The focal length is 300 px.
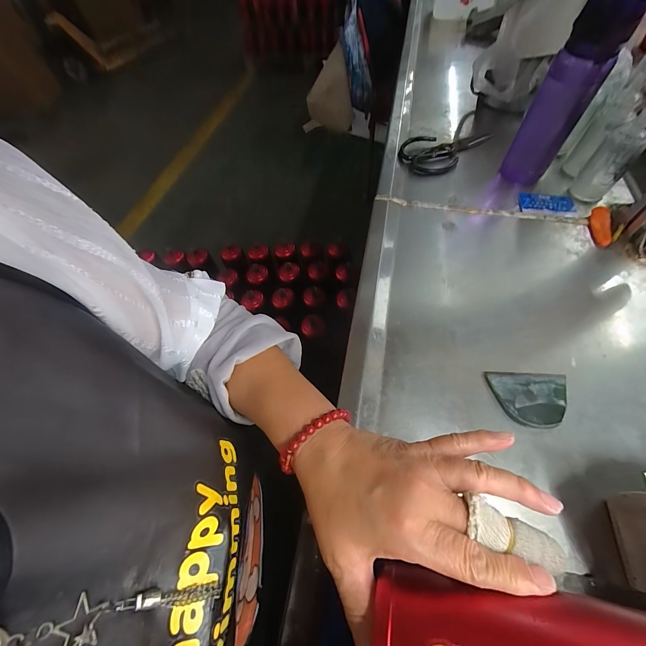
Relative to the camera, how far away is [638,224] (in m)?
0.43

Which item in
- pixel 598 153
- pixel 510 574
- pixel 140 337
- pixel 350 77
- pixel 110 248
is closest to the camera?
pixel 510 574

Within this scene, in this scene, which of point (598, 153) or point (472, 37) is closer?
point (598, 153)

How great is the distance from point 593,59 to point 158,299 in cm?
60.3

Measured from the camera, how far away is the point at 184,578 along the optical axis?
0.17 m

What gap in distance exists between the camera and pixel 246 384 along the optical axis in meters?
0.27

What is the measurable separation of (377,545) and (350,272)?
86.5 centimetres

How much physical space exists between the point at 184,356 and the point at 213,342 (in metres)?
0.03

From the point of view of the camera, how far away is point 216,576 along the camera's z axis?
0.582 feet

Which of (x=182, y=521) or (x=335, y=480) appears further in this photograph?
(x=335, y=480)

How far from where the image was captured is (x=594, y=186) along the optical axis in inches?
19.75

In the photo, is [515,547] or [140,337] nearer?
[515,547]

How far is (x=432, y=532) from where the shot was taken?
16.7 cm

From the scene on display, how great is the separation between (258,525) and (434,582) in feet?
0.61

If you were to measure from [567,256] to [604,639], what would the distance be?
480 millimetres

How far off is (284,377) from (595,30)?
0.57m

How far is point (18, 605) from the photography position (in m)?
0.12

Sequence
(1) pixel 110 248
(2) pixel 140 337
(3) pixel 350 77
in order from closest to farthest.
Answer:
1. (1) pixel 110 248
2. (2) pixel 140 337
3. (3) pixel 350 77

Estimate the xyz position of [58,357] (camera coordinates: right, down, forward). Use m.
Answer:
(-0.134, 0.018, 0.152)

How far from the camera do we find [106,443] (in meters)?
0.16

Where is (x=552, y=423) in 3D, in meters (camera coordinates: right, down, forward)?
(0.234, 0.103, 0.307)

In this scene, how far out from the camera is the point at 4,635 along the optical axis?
0.12 meters

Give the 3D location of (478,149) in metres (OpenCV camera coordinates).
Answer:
(0.319, -0.355, 0.617)
